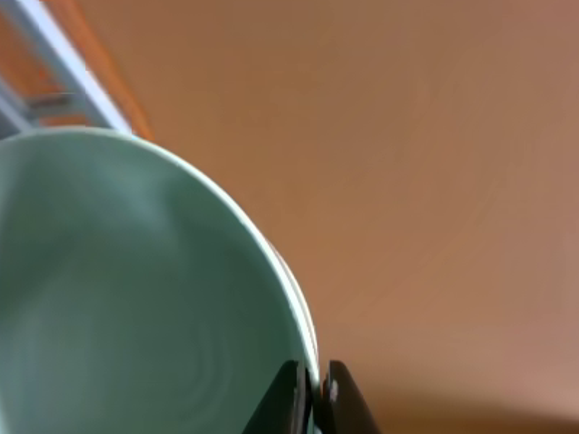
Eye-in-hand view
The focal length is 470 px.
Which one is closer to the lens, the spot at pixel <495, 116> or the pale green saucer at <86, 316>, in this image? The pale green saucer at <86, 316>
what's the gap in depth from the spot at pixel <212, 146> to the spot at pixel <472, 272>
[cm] 9.7 centimeters
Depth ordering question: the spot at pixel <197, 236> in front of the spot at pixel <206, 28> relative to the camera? Yes
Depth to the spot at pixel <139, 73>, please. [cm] 40.0 centimeters
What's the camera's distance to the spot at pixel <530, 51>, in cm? 33.1 centimeters
